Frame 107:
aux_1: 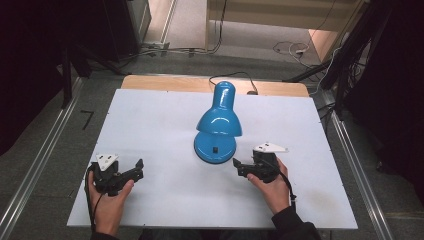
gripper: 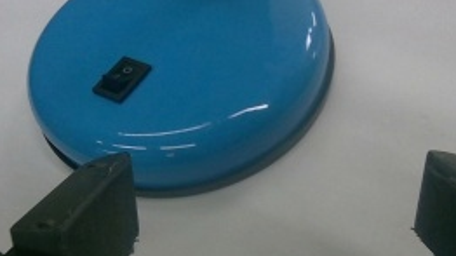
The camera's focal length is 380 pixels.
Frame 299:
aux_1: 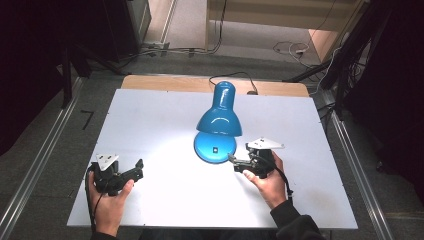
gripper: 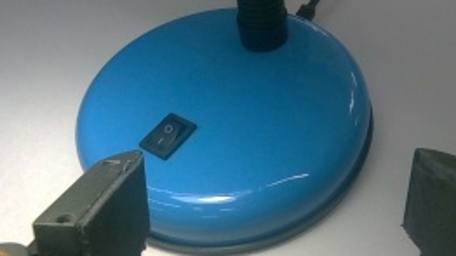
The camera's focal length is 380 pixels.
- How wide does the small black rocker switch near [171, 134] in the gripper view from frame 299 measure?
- Roughly 0.021 m
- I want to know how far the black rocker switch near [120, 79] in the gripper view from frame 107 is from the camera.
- Roughly 0.152 m
